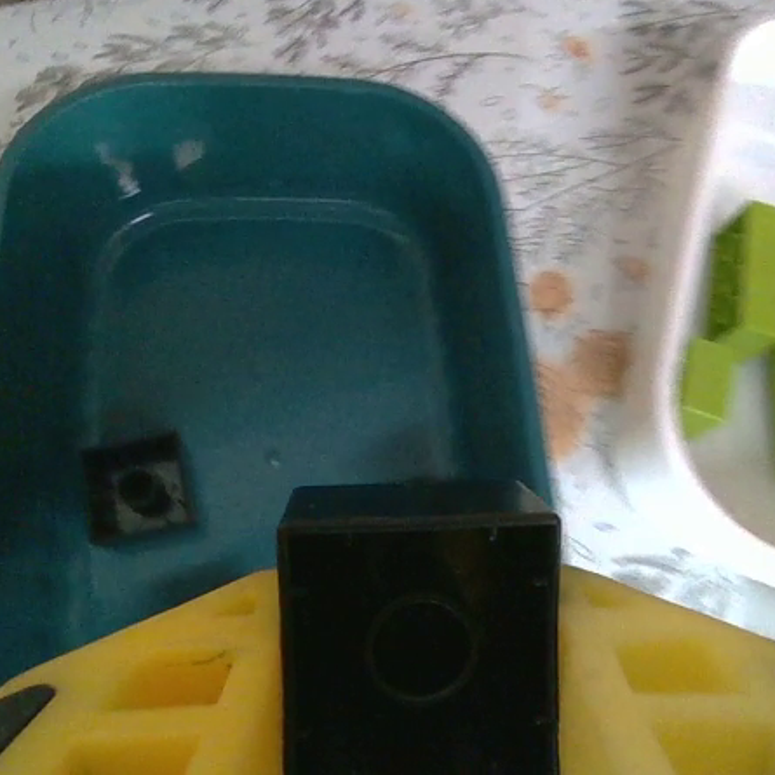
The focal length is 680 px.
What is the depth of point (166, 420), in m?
0.252
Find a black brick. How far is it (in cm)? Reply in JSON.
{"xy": [418, 584], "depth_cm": 7.6}
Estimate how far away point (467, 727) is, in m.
0.076
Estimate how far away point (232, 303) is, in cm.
27.2
